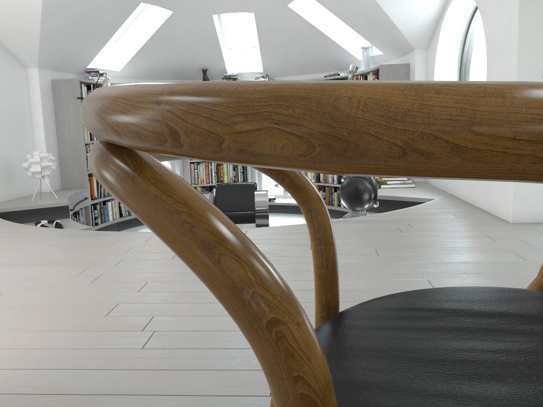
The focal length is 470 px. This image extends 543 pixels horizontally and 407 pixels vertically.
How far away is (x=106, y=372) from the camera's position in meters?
1.38

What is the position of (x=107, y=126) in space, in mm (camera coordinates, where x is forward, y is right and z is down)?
(219, -76, -29)

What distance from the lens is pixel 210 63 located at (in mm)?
7294

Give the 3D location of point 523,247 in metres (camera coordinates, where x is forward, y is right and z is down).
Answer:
(2.53, 1.36, 0.31)

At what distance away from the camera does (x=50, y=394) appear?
1.28 m

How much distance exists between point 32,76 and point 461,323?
6.05 metres

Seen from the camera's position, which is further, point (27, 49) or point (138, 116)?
point (27, 49)

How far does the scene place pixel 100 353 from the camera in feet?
4.91

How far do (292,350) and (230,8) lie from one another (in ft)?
21.8

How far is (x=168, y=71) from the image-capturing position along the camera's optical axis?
7225 millimetres

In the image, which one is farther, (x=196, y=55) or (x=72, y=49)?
(x=196, y=55)

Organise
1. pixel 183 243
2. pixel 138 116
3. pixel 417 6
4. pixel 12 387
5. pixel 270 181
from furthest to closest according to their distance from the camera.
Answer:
1. pixel 270 181
2. pixel 417 6
3. pixel 12 387
4. pixel 183 243
5. pixel 138 116

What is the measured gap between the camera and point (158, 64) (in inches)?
276

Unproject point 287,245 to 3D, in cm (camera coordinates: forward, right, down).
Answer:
(277, 9, 33)

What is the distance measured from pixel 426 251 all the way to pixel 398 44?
3.52m

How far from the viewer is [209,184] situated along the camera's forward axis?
751cm

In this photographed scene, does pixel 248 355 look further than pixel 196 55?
No

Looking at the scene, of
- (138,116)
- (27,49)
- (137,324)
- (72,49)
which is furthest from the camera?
(72,49)

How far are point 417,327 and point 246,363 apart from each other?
1023 mm

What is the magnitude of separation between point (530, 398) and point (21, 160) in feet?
19.3

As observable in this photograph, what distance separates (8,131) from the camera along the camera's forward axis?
513 centimetres

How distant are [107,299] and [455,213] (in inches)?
102

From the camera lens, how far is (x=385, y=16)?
4676mm
